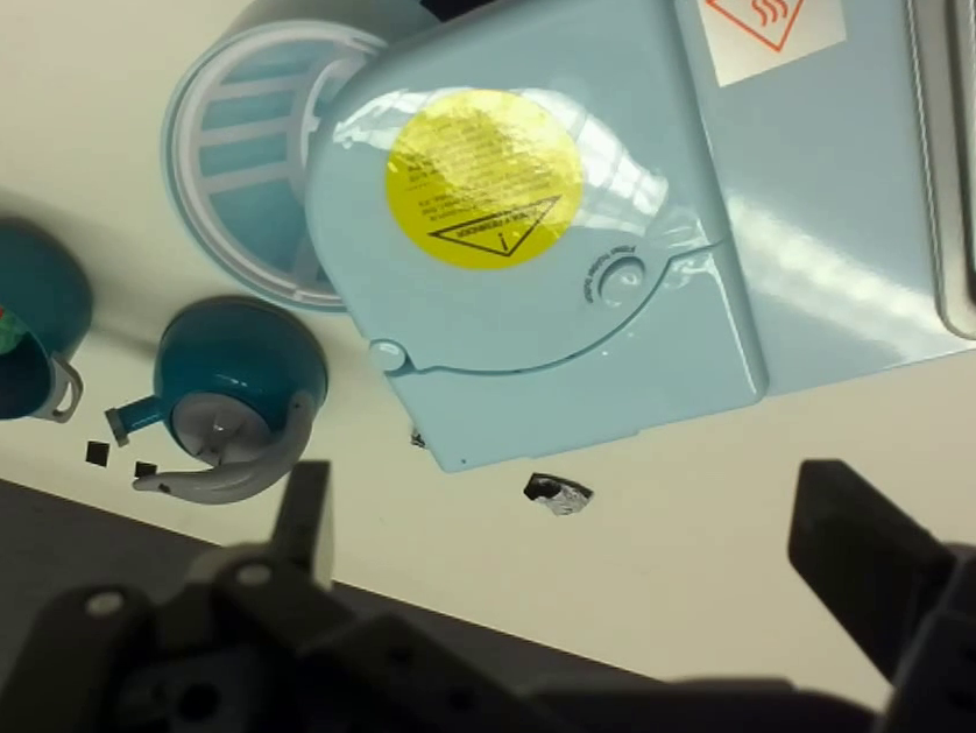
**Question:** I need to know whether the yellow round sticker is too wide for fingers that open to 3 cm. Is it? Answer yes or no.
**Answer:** yes

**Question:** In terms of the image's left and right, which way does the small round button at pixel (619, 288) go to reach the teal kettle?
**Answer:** left

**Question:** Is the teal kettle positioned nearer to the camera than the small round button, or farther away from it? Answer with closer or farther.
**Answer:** farther

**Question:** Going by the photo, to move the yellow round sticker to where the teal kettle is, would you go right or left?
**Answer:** left

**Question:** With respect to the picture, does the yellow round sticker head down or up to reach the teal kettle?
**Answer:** down

